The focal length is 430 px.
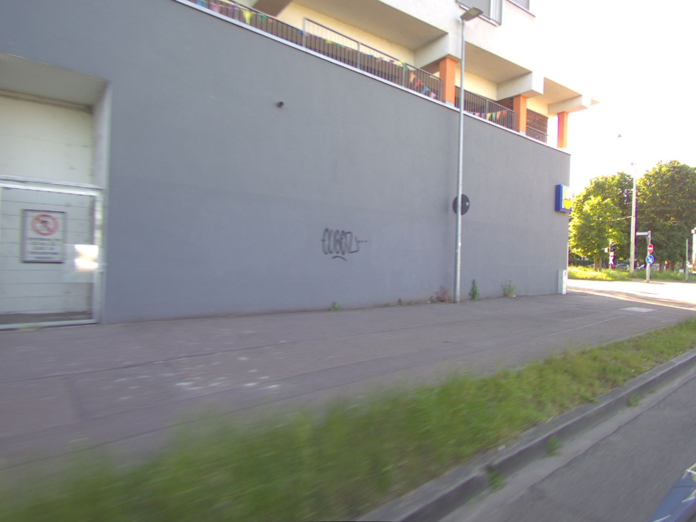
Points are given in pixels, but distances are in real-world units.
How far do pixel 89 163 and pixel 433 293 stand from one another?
8.88 meters

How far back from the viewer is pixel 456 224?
41.7 feet

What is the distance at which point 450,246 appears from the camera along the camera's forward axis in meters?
12.8

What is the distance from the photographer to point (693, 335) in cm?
809

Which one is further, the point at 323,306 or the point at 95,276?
the point at 323,306

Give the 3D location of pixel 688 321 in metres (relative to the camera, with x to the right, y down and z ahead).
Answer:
(7.49, 1.29, 9.41)

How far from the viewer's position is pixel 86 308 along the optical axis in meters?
8.55

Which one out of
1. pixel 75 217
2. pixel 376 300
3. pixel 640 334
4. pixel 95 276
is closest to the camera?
pixel 95 276

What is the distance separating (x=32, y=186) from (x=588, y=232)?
50.5 m

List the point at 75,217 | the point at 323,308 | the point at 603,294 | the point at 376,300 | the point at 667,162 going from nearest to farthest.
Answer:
the point at 75,217 < the point at 323,308 < the point at 376,300 < the point at 603,294 < the point at 667,162

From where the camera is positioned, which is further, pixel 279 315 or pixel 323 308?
pixel 323 308

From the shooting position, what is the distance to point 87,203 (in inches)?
336

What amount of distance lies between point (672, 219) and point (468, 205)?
156ft

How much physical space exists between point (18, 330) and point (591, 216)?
51481 mm

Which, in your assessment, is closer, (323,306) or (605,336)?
(605,336)

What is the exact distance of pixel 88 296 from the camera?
833 cm

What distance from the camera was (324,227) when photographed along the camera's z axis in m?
9.90

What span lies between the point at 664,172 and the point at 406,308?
2036 inches

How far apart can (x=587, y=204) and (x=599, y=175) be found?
148 inches

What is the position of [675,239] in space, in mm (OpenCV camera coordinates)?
(36716, -2335, 47774)

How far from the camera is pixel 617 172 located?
59.3m

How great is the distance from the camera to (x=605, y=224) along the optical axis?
149 feet

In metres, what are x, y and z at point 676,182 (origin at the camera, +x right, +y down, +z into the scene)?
(35.56, -8.22, 46.13)
